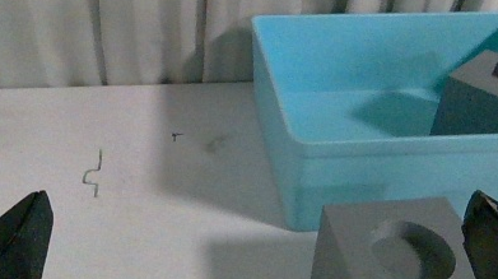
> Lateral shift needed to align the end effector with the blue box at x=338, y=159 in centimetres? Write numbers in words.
nine centimetres right
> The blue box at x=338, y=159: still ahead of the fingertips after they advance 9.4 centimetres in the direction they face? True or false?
true
